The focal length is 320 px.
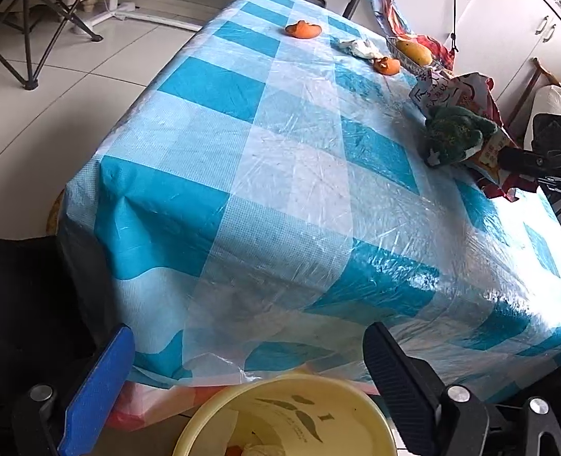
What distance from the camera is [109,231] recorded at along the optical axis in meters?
0.119

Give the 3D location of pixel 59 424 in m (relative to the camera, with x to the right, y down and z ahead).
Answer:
(-0.052, 0.047, 0.052)

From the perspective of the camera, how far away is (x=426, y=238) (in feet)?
0.535

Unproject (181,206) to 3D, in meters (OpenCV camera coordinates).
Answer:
(-0.038, -0.009, 0.119)

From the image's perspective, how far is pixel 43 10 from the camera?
91.1 centimetres

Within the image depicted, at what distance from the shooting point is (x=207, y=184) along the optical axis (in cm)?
12.6

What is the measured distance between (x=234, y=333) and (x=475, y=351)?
7.18 inches

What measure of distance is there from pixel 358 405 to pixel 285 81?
0.970 ft

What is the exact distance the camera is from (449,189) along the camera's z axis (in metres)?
0.216

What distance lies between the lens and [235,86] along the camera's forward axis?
184 millimetres

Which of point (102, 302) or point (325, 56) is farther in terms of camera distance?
point (325, 56)

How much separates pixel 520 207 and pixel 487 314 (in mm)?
198

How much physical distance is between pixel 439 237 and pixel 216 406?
8.07 inches

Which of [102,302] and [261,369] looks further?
[261,369]

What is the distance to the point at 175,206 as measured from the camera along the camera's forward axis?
4.68 inches

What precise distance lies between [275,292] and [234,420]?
364mm

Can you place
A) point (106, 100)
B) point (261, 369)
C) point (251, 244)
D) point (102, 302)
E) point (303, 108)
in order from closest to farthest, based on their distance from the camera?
1. point (251, 244)
2. point (102, 302)
3. point (303, 108)
4. point (261, 369)
5. point (106, 100)

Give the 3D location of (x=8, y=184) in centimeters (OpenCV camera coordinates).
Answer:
(-58.4, -10.3, 51.0)

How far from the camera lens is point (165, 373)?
180mm

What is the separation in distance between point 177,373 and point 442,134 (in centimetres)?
26.3

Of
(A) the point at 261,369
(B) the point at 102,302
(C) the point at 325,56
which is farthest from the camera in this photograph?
(C) the point at 325,56

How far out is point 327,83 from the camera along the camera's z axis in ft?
0.794

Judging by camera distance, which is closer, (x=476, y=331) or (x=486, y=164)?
(x=476, y=331)
